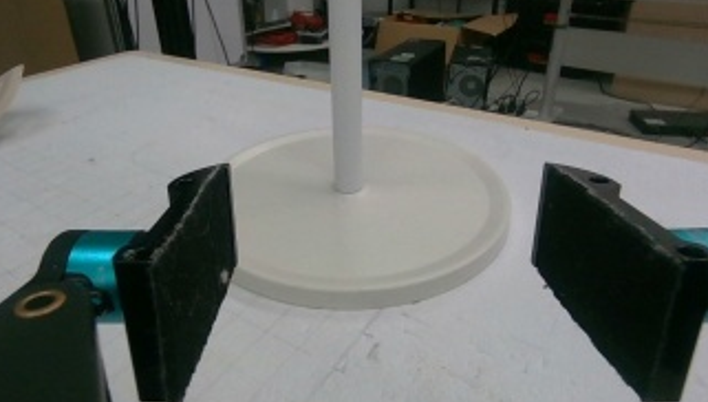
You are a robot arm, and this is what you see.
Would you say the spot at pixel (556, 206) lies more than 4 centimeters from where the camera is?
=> Yes.
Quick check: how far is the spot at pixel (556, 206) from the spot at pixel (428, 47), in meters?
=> Just about 1.956 meters.
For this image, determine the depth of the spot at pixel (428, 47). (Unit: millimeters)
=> About 1930 millimeters.
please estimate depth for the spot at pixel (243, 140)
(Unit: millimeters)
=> 424 millimeters from the camera.
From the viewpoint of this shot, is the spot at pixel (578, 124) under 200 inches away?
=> Yes.
